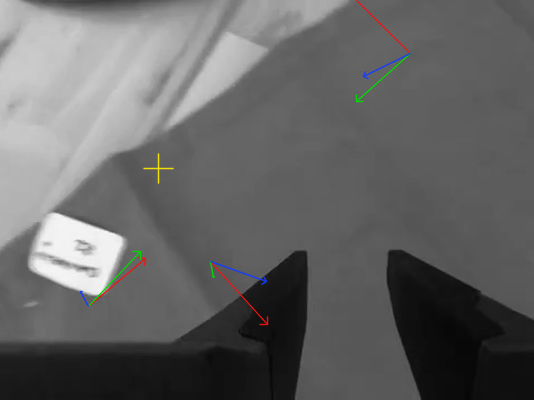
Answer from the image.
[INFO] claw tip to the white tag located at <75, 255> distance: 173 mm
